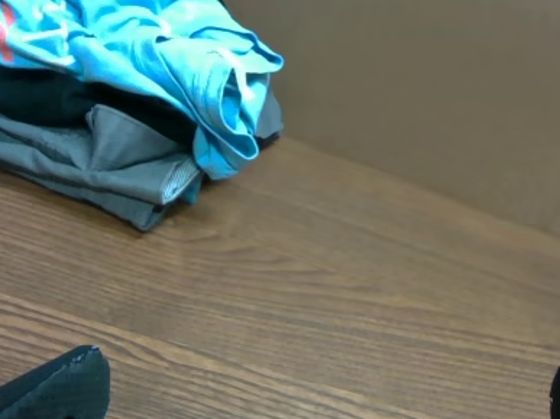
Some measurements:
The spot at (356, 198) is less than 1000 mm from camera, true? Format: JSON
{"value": true}
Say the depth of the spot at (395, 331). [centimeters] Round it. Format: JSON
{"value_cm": 37}
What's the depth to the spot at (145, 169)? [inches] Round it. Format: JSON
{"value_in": 14}
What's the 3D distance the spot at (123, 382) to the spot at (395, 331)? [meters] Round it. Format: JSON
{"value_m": 0.20}
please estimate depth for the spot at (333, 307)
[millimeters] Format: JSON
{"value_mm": 366}
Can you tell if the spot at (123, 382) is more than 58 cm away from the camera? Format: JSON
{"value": false}
